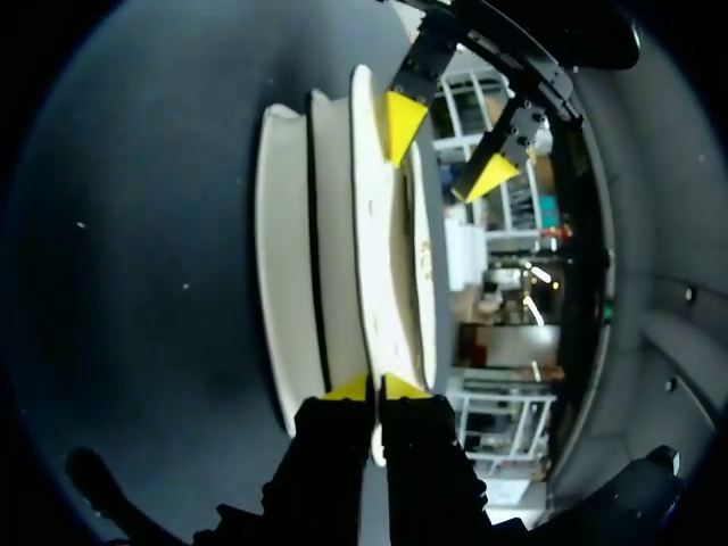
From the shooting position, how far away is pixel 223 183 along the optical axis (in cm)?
9.0

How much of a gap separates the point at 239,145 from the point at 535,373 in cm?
366.1

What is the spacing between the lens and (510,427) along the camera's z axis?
2.734 m

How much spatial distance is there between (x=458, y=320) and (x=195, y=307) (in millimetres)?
4351

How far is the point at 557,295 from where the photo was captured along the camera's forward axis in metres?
3.110

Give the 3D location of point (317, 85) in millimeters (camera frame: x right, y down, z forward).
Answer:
(-45, -157, 142)

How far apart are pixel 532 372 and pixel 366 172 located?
3607 mm

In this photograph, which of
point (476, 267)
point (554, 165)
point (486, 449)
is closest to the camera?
point (476, 267)

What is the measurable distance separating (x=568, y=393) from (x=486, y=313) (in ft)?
6.703

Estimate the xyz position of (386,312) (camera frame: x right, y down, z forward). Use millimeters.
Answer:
(5, 14, 110)

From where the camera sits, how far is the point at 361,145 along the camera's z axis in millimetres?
85

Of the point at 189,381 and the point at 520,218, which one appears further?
the point at 520,218

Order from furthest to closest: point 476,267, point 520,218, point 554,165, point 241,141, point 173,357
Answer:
point 554,165, point 520,218, point 476,267, point 241,141, point 173,357

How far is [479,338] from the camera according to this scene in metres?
3.993

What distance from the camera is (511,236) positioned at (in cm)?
231.8

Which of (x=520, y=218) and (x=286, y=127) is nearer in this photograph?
(x=286, y=127)

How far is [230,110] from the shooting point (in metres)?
0.084

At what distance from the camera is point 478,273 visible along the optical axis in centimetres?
165.1

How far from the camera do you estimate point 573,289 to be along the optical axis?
2.916 meters

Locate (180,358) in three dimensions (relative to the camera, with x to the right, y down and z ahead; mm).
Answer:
(-79, 31, 71)

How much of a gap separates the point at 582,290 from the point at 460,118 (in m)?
3.293

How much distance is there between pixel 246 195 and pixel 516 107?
0.155 metres

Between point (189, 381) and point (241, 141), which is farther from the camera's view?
point (241, 141)
